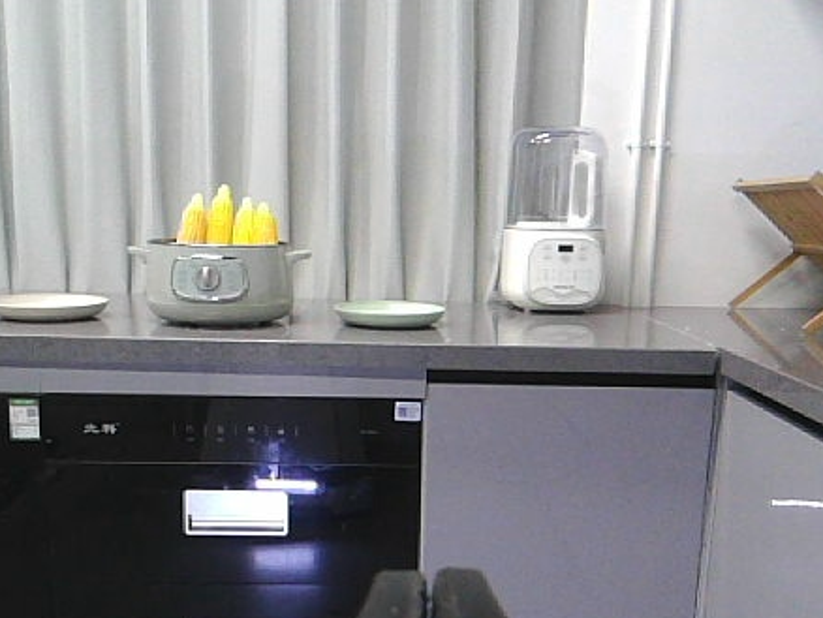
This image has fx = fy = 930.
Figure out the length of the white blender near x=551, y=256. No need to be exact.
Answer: 36 centimetres
